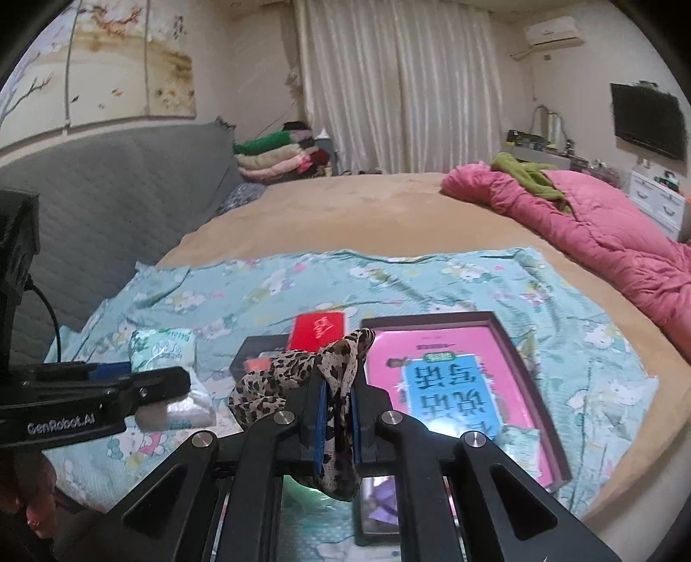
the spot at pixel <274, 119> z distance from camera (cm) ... 227.8
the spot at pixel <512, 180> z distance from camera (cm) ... 82.2
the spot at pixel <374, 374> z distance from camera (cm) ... 35.4
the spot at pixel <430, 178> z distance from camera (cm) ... 148.9
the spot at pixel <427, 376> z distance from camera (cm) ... 33.9
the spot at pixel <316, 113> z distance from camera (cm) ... 229.0
